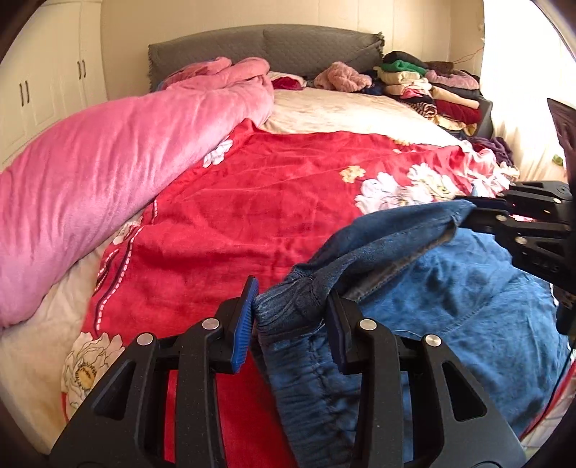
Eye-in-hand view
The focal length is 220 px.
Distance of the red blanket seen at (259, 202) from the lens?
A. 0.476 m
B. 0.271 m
B. 0.271 m
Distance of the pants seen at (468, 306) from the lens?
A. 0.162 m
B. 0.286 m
A. 0.162 m
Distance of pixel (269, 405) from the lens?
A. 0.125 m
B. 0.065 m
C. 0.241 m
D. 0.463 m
A. 0.125 m
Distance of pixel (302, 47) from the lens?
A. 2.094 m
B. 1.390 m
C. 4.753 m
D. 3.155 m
B. 1.390 m
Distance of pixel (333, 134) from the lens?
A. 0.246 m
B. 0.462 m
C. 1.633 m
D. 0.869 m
B. 0.462 m
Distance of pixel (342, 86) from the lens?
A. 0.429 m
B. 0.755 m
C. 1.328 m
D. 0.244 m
C. 1.328 m
